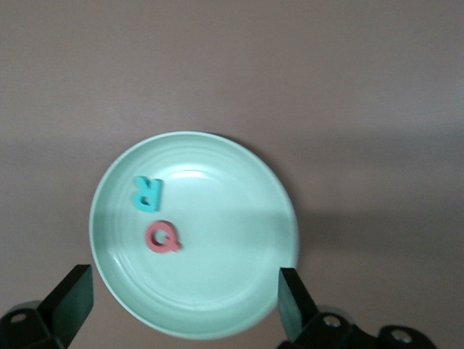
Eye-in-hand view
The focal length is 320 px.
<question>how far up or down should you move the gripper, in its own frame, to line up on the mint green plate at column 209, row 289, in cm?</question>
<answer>7.8 cm down</answer>
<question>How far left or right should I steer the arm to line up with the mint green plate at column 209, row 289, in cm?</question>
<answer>1.4 cm to the right</answer>
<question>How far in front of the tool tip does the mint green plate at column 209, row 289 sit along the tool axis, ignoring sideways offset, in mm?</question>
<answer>approximately 145 mm</answer>
